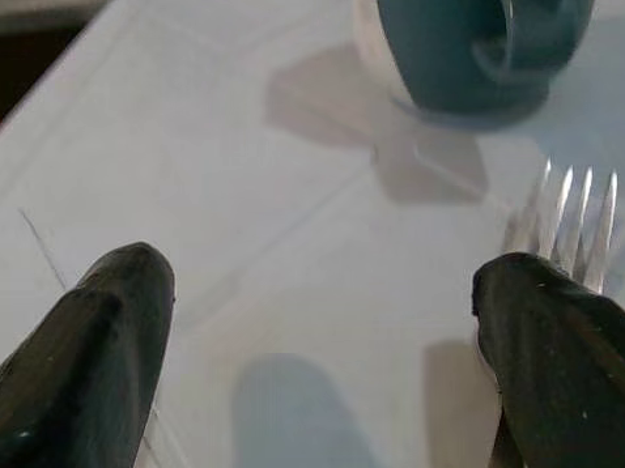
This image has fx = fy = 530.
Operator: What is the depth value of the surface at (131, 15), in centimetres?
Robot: roughly 31.8 cm
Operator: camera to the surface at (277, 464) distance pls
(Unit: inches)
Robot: roughly 4.4 in
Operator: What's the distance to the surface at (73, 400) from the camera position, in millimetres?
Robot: roughly 60 mm
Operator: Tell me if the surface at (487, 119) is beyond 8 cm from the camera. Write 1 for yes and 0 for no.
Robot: 1
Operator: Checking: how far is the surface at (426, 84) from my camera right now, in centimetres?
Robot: roughly 17.3 cm
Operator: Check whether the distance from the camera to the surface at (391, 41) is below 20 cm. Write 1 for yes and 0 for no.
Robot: 1
